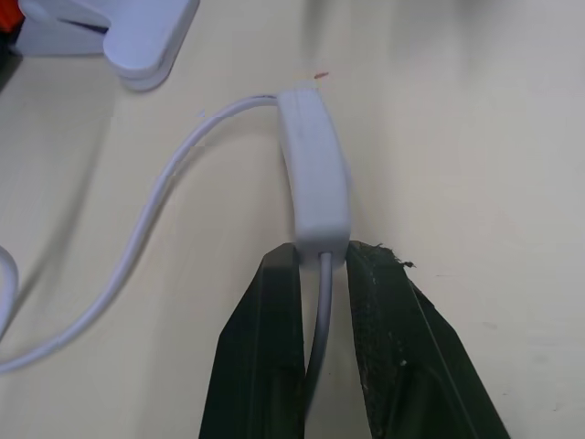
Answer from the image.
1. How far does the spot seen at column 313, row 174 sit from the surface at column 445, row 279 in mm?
63 millimetres
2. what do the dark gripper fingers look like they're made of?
They look like dark plastic or rubber, with a rough, frayed tip on one of them.
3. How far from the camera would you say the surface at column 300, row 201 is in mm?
89 millimetres
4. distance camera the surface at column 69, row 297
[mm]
142 millimetres
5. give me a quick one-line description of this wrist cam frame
Two dark gripper fingers are at a small white oblong piece with a thin white cord running from both ends, above a pale beige surface, with another white object and a bit of red-orange at the top left.
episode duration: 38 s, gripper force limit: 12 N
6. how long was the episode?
The episode lasted 38 s.
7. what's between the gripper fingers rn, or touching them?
a white piece with a thin cord
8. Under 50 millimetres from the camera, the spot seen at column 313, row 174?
nope
